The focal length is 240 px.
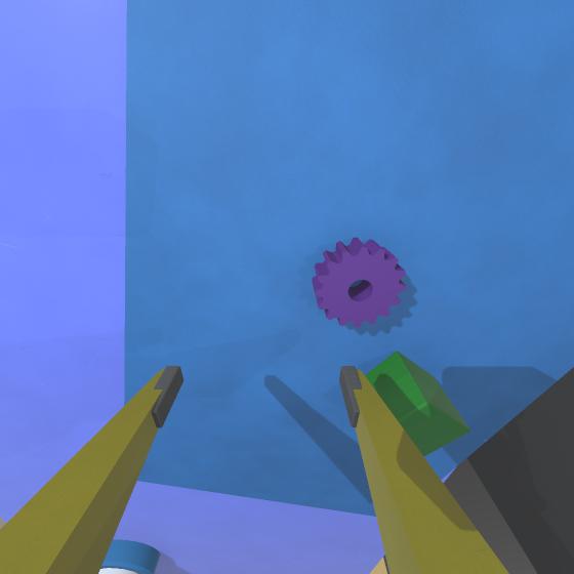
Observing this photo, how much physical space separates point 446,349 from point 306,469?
0.591 ft

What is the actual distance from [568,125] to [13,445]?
45.3 centimetres

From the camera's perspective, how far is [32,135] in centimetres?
11.0

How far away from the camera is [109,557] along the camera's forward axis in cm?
30.7

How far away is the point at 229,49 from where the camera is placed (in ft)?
0.31

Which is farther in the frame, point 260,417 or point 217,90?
point 260,417

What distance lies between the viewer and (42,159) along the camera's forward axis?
0.12 metres

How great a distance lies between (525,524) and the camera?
483mm

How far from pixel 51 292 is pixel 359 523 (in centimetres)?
40.4

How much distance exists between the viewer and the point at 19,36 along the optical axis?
0.312ft

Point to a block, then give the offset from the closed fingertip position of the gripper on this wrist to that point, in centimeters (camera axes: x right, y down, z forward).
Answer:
(417, 403), offset (8.5, 2.2, 1.5)

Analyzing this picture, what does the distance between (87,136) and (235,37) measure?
7.9 cm

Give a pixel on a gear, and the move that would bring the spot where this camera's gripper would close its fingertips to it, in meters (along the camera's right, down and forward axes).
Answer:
(363, 293), offset (0.055, -0.039, 0.016)

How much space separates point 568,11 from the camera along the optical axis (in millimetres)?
90

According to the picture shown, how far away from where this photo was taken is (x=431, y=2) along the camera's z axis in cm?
8.9

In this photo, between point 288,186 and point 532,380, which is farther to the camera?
point 532,380

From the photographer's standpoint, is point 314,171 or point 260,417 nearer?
point 314,171

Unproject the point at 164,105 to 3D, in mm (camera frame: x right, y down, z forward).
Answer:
(-53, -78, 103)

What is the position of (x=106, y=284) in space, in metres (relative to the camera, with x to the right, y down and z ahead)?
(-0.110, -0.002, 0.146)
